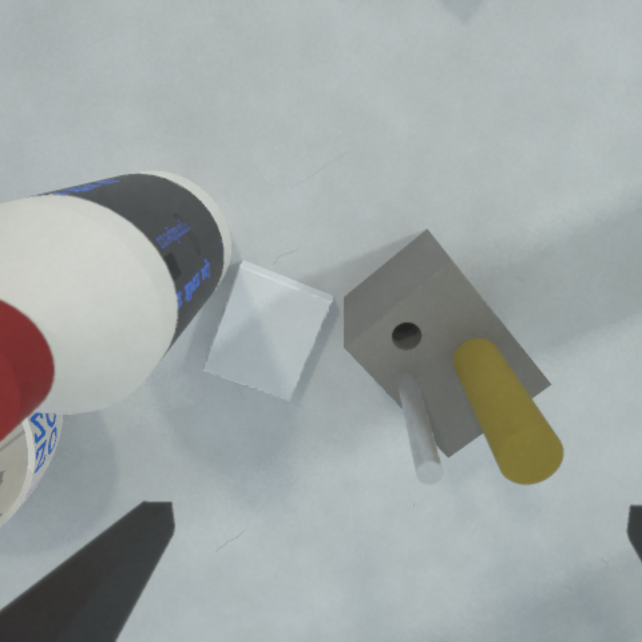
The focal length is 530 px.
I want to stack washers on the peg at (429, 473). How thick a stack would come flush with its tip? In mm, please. 53
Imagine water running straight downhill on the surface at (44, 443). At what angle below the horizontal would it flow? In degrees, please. 87
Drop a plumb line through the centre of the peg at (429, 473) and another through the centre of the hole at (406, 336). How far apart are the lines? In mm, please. 17
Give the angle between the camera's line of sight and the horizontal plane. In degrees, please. 70
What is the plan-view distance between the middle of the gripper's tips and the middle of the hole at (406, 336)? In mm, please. 12
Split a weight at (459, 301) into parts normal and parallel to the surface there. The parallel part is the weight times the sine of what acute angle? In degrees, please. 0
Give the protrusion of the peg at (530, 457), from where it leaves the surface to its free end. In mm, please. 58
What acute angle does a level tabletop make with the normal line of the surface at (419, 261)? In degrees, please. 0
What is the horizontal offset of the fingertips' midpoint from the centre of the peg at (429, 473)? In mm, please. 16
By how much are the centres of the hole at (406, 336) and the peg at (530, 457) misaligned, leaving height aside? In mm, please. 27
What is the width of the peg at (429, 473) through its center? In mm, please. 7
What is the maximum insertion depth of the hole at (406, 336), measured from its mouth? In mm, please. 17
